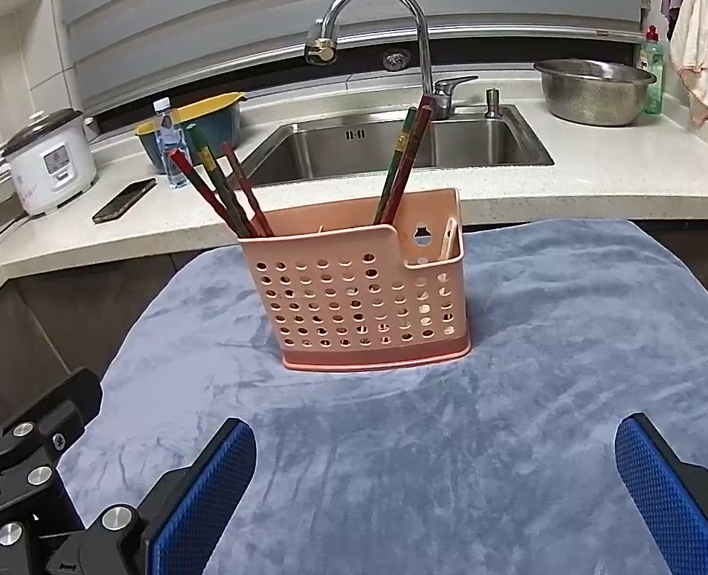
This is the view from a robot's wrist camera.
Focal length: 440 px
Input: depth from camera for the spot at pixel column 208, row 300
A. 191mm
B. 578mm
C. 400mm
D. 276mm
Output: B
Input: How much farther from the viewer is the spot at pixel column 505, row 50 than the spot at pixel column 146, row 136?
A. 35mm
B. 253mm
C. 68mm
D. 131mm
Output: D
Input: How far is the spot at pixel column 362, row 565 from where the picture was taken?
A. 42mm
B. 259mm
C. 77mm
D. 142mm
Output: B
